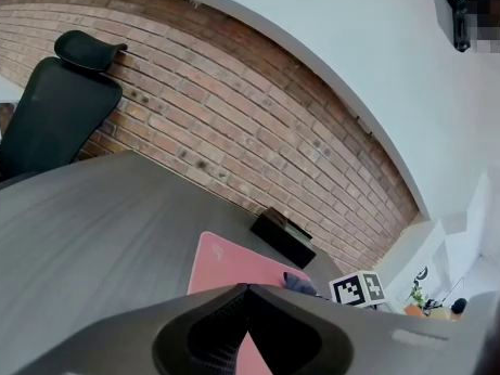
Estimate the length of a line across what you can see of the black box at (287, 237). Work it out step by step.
Physical size ≈ 24.4 cm
Endpoints: (259, 216), (313, 257)
Size in pixels = sqrt((313 - 259)^2 + (257 - 216)^2) = 68 px
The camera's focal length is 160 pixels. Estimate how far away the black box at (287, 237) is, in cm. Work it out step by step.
Distance = focal length * physical size / size in pixels = 160 * 24.4 / 68 = 57.4 cm
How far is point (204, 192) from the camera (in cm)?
66.5
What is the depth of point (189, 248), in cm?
33.7
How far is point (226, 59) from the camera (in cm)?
50.6
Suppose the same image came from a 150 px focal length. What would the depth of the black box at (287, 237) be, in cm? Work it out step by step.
Distance = focal length * physical size / size in pixels = 150 * 24.4 / 68 = 53.8 cm
